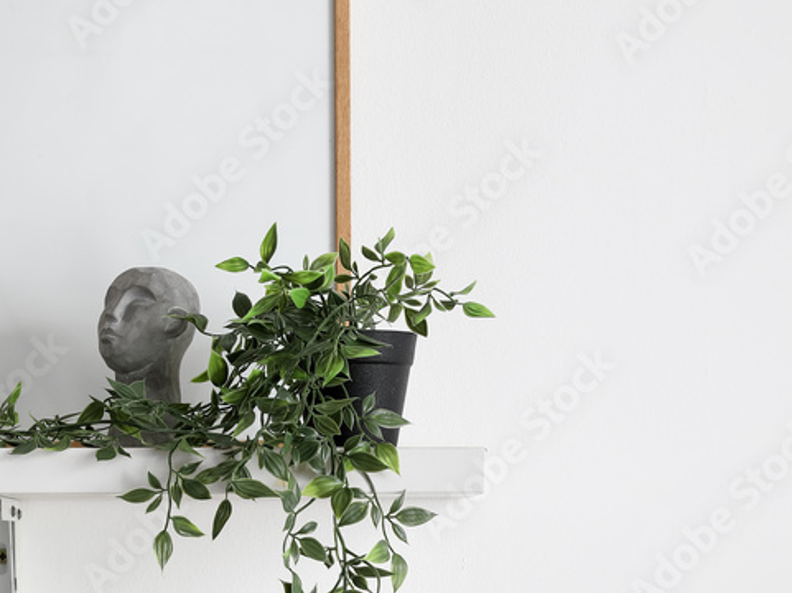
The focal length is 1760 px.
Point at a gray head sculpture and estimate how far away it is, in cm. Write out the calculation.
Position in the image: (147, 330)
Edges: (147, 269), (149, 399)
Apparent size = √((149 − 147)² + (399 − 269)²) = 130 px
True size ≈ 9.5 cm
Depth = focal length × true size / apparent size = 1760 × 9.5 / 130 = 128.6 cm
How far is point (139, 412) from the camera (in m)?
1.256
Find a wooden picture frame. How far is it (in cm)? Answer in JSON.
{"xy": [69, 94], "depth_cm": 141.8}
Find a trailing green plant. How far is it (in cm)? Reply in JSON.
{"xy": [326, 555], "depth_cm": 122.5}
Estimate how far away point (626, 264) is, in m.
1.442
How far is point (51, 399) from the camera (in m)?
1.405
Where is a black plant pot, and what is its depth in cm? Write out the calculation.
Position in the image: (384, 374)
Edges: (382, 437), (387, 328)
Apparent size = √((387 − 382)² + (437 − 328)²) = 109 px
True size ≈ 7.8 cm
Depth = focal length × true size / apparent size = 1760 × 7.8 / 109 = 125.9 cm
